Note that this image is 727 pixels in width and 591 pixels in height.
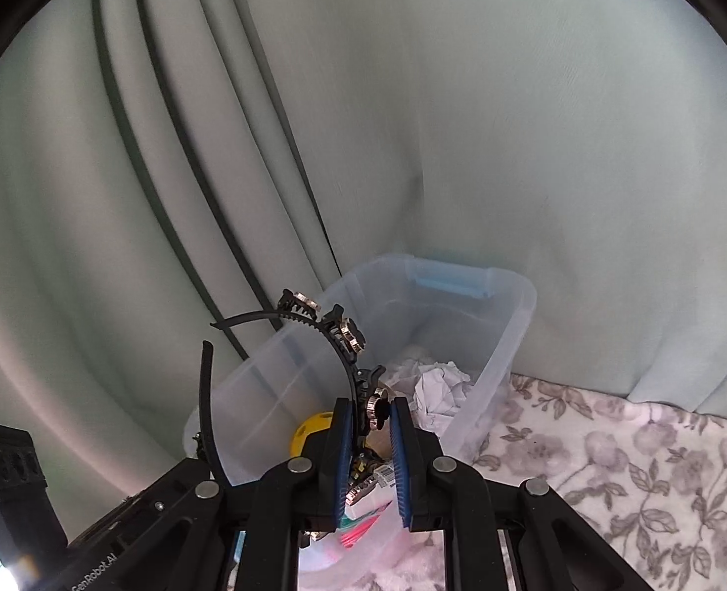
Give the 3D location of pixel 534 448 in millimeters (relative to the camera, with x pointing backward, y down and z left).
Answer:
(-264, 163, -188)

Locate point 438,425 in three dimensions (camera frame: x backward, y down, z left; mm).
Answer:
(-272, 125, -74)

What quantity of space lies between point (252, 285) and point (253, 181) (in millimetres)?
117

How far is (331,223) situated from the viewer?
343 mm

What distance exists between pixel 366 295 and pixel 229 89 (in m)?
0.278

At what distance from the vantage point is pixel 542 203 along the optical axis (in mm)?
202

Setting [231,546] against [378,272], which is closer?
[231,546]

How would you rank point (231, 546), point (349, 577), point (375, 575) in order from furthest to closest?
point (375, 575) → point (349, 577) → point (231, 546)

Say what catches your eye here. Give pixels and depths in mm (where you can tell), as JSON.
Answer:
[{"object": "bin", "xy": [510, 324], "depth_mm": 217}, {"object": "floral cloth", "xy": [609, 473]}, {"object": "headband", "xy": [347, 346], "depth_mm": 137}]

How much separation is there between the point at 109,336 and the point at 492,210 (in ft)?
1.275

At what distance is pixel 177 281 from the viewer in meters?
0.263

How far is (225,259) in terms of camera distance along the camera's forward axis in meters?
0.291

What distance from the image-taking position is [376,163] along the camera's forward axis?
286mm

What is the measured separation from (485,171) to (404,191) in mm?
102

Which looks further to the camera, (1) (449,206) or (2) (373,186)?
(2) (373,186)

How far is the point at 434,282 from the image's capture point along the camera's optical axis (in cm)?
33.2

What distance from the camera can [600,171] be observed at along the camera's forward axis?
153 millimetres

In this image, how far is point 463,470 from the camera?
0.071 meters
